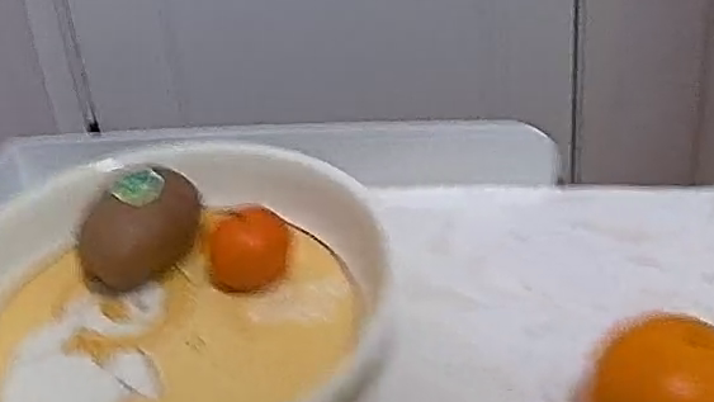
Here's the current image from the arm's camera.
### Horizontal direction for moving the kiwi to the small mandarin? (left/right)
Right.

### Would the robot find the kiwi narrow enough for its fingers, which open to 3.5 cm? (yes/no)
No.

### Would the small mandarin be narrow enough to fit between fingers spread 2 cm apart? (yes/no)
No.

